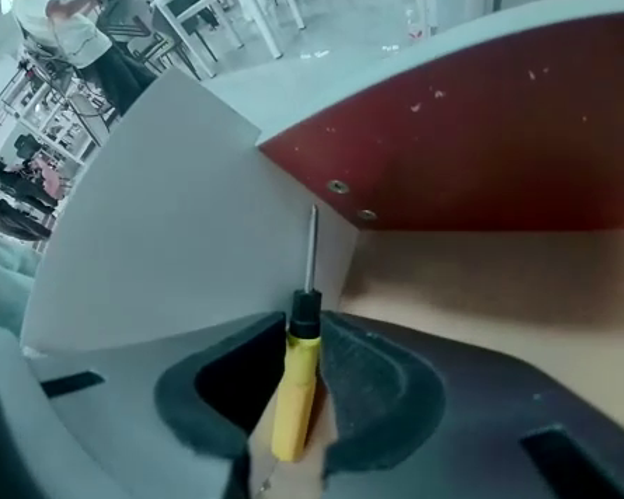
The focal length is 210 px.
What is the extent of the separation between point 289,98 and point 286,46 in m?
0.74

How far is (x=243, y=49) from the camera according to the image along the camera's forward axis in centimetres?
135.3

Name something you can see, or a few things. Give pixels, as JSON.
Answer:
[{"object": "open drawer", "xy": [523, 136]}, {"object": "screwdriver", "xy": [295, 402]}]

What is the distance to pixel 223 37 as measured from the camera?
179.2cm

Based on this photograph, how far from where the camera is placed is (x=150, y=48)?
1.64 meters

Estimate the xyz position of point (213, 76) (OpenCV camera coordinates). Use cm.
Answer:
(-83.5, -144.7, 132.0)

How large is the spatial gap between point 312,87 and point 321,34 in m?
0.70

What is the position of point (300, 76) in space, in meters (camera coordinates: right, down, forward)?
(-0.051, -0.929, 0.912)

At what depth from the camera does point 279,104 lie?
0.89 m

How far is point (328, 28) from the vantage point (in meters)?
1.02

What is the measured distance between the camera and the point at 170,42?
3.222ft

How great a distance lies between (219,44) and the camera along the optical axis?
1705mm

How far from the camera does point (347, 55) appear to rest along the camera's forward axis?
849 mm
